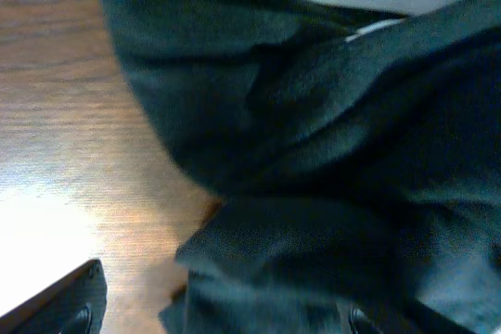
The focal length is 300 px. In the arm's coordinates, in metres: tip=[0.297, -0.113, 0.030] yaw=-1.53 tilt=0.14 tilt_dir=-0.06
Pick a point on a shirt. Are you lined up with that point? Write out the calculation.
Shirt: at (314, 186)
Spot straight below the gripper: (220, 226)
Offset right in the picture ≈ 0.040 m
Offset up in the picture ≈ 0.015 m
Picture right, in the arm's axes = (cos(yaw), sin(yaw)) = (cos(-1.53), sin(-1.53)) = (0.041, -0.999)
Picture up, in the arm's axes = (-sin(yaw), cos(yaw)) = (0.999, 0.041)
Move = offset right × picture right + offset up × picture up = 0.040 × (0.041, -0.999) + 0.015 × (0.999, 0.041) = (0.017, -0.039) m
Goal = tip + move = (0.297, -0.113) + (0.017, -0.039) = (0.314, -0.152) m
Length of the move = √(0.017² + (-0.039)²) = 0.043 m
Lined up (within 0.02 m)? 0.043 ≥ 0.02, so no
